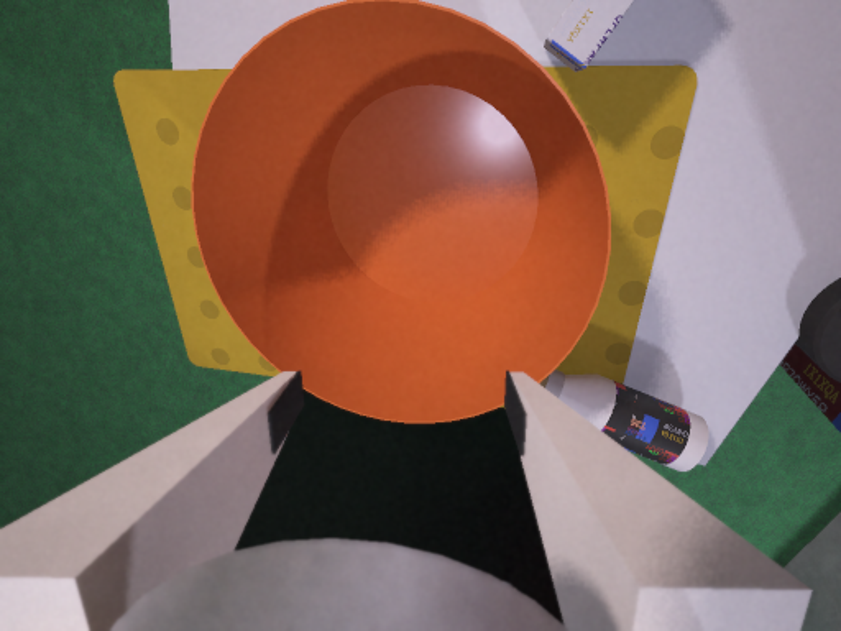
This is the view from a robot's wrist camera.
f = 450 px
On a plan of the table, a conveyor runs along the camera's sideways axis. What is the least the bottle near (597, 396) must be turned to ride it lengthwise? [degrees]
19 degrees

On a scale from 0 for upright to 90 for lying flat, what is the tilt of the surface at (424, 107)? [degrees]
90 degrees

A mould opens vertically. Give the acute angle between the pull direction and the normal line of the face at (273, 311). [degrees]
82 degrees

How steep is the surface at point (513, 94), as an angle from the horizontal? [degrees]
69 degrees

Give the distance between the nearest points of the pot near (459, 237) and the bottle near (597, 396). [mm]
64 mm

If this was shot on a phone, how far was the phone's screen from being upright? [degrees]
61 degrees

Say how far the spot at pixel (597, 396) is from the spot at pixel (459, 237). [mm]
165 mm

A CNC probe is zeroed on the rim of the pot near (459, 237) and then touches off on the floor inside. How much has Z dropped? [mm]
119 mm

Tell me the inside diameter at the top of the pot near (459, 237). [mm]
229 mm

